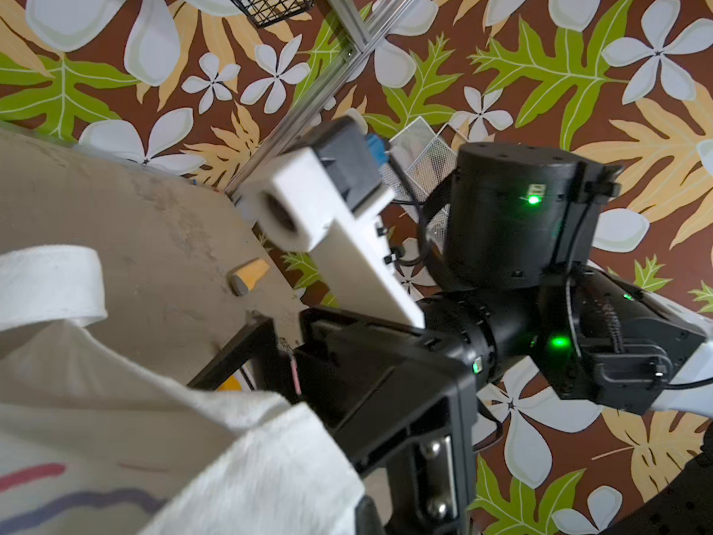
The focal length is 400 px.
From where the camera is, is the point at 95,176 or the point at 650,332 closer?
the point at 650,332

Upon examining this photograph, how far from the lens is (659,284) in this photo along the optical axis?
0.63 meters

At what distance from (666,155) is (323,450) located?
0.76 m

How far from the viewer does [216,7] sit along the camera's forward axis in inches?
22.30

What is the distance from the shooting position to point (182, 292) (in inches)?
19.79

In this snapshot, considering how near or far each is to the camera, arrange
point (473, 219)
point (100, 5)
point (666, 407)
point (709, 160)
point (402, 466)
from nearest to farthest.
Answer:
point (402, 466), point (473, 219), point (666, 407), point (100, 5), point (709, 160)

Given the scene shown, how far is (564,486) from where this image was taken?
0.66 meters

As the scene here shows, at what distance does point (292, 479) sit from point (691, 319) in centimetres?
26.4

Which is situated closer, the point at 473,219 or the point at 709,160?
the point at 473,219

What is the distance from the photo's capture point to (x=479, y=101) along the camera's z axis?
732 millimetres

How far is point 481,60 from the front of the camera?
28.96 inches

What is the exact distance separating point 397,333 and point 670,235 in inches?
25.88

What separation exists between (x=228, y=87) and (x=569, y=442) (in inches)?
31.41

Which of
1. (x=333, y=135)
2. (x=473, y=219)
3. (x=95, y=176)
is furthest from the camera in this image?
(x=95, y=176)

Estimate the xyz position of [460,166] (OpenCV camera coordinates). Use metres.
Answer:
(0.052, -0.047, 0.206)

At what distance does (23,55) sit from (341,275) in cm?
51.1

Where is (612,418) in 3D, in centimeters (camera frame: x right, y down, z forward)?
(41.7, 23.1, 64.2)

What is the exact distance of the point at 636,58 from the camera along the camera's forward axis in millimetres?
650

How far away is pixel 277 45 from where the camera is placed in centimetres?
68.2

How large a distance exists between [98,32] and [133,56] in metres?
0.05

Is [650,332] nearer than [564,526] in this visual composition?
Yes

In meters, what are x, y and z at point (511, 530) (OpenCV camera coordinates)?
(0.277, 0.442, 0.693)

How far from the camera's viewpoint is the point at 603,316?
20.6cm
